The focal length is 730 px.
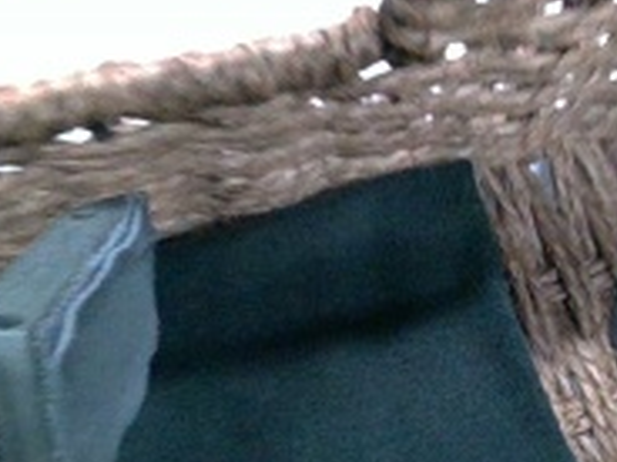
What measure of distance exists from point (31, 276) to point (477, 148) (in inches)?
3.68

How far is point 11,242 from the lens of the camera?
0.426 ft

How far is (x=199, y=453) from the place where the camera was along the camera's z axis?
139 mm

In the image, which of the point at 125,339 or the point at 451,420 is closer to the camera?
the point at 125,339

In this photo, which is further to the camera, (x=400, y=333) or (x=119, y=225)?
(x=400, y=333)

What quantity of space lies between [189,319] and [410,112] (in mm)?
59

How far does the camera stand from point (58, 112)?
9.7 cm

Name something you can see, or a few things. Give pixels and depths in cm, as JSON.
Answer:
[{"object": "basket", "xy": [568, 28], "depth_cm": 10.8}, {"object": "dark cloth", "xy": [303, 430], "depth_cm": 14.0}]

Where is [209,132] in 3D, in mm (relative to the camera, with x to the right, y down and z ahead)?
(-15, -15, 111)

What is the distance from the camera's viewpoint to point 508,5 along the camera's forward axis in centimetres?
9.9

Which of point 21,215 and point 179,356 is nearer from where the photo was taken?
point 21,215

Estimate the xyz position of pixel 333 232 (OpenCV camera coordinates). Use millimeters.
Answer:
(5, 0, 144)

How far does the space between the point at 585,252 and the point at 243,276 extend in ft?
0.246

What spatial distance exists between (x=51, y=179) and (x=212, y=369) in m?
0.051

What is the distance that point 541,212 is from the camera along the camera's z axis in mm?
159

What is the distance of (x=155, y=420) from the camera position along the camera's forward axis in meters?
0.141

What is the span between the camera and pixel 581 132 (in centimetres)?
15.3

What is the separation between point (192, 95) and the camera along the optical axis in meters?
0.099
